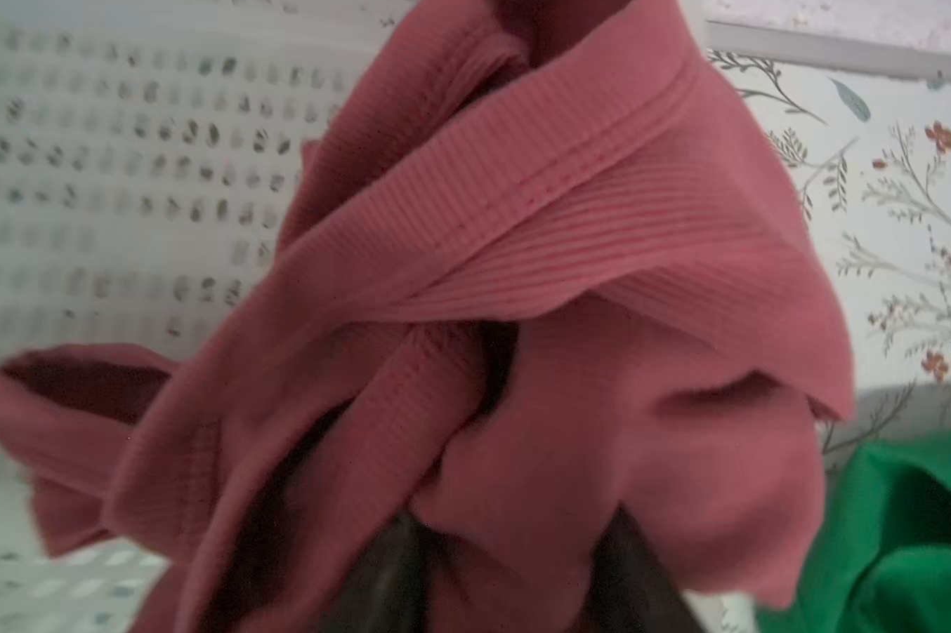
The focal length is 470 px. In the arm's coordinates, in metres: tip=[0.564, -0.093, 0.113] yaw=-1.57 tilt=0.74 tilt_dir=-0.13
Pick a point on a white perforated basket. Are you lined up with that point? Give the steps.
White perforated basket: pixel (140, 12)
Spot straight below the gripper: (481, 471)
Error right in the image ~ -0.150 m
Error up in the image ~ 0.178 m
Image right, in the arm's axes = (cos(yaw), sin(yaw)) = (cos(-1.57), sin(-1.57)) = (0.001, -1.000)
Image up, in the arm's axes = (-sin(yaw), cos(yaw)) = (1.000, 0.001)
Move = error right * image right + error up * image up = -0.150 * (0.001, -1.000) + 0.178 * (1.000, 0.001) = (0.178, 0.150) m
Goal = tip + move = (0.564, -0.093) + (0.178, 0.150) = (0.742, 0.057) m
Length of the move = sqrt(0.178**2 + 0.150**2) = 0.233 m
Lined up (within 0.02 m)? 0.233 >= 0.02, so no
